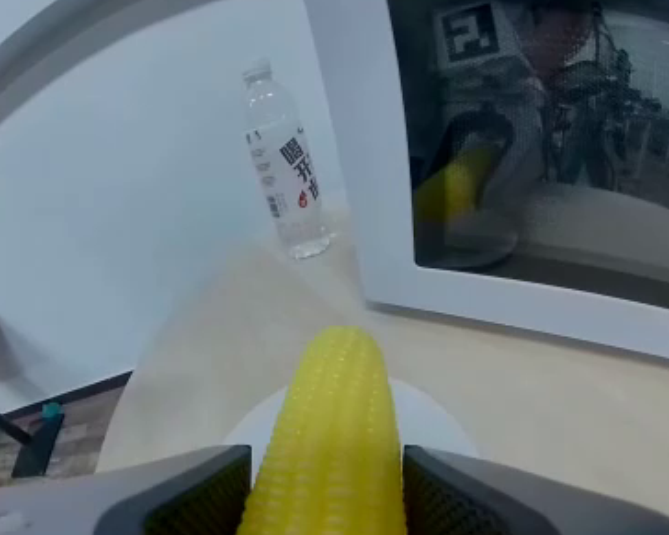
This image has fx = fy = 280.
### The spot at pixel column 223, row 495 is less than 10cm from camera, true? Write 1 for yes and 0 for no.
1

